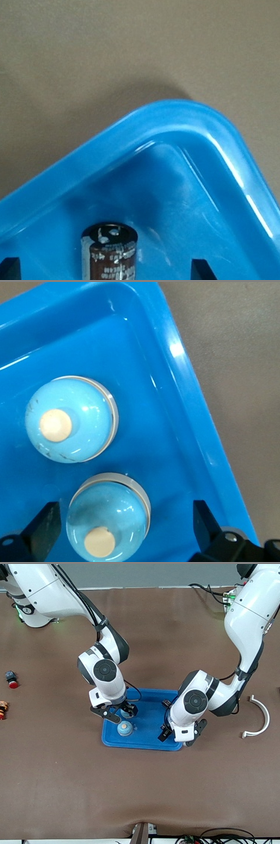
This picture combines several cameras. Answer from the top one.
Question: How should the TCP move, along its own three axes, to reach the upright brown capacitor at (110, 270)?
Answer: Approximately 3 millimetres to the right, 11 millimetres up and 19 millimetres back.

